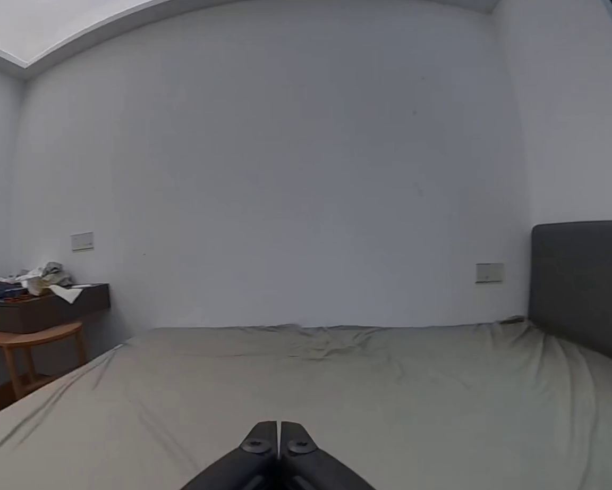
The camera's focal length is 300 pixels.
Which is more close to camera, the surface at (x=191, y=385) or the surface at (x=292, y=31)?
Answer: That's the surface at (x=191, y=385).
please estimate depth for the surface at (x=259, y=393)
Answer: Estimated at 733 millimeters.
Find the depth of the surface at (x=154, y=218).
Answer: Around 1415 millimeters.
